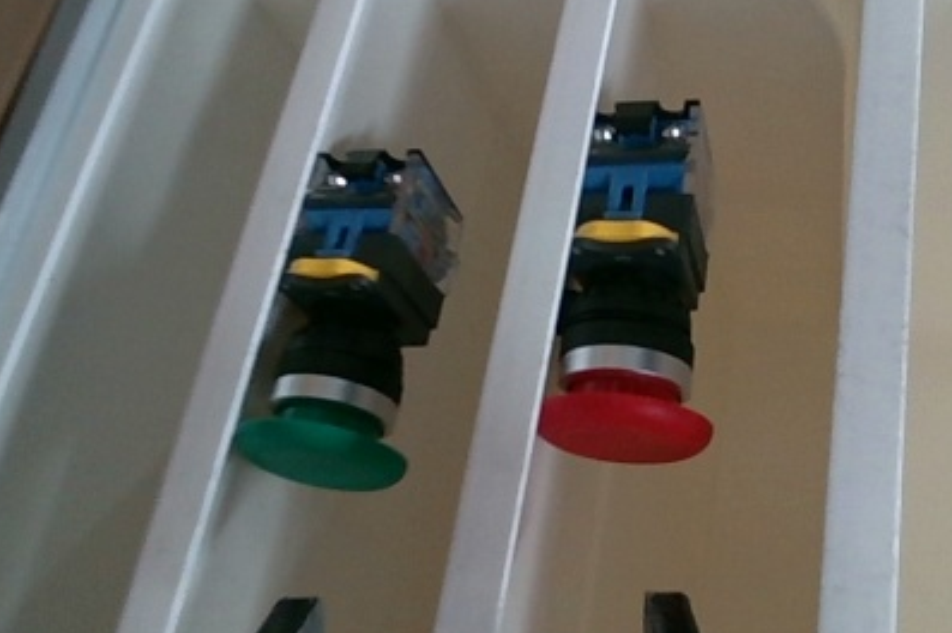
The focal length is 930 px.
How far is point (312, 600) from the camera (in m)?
0.158
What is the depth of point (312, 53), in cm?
23.0
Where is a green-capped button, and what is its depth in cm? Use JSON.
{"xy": [336, 365], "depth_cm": 20.5}
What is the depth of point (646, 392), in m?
0.193
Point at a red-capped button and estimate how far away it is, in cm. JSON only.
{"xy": [627, 336], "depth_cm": 19.2}
